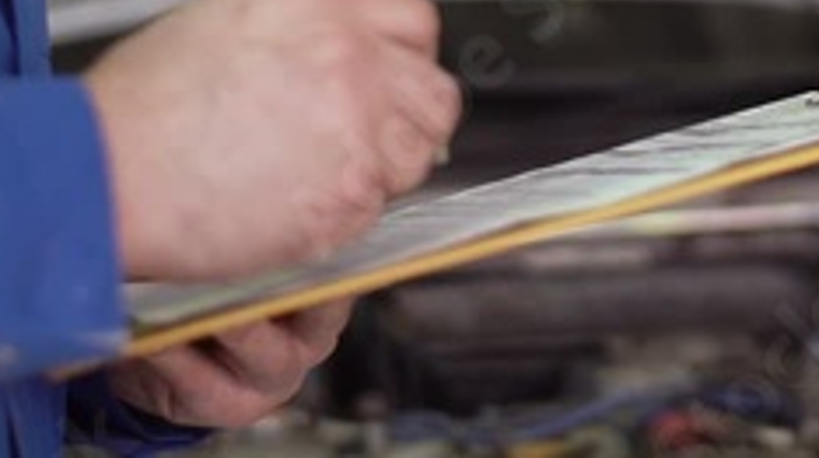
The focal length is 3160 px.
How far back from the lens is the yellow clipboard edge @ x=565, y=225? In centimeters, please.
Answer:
Roughly 94.8 cm
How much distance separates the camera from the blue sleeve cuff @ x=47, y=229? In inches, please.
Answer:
Roughly 36.4 in
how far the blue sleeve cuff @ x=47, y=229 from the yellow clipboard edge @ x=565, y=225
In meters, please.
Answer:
Roughly 0.154 m
